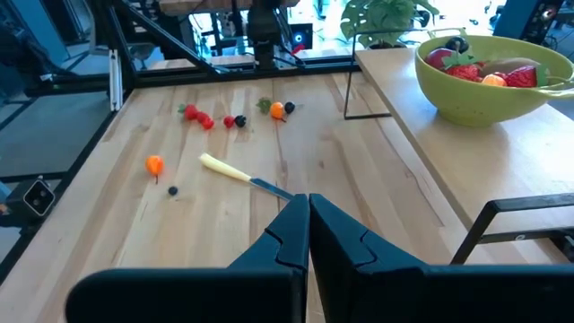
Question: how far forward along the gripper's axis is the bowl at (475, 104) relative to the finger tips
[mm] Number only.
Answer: 192

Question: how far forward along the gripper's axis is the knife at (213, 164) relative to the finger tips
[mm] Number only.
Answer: 381

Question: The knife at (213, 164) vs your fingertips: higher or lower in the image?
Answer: higher

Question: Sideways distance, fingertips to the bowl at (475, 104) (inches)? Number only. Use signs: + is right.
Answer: +7.0

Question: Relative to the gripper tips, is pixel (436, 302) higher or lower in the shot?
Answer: lower

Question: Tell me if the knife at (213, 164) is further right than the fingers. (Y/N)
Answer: N

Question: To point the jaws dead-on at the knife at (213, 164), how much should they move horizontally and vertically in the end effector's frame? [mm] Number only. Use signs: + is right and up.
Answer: [-137, -131]

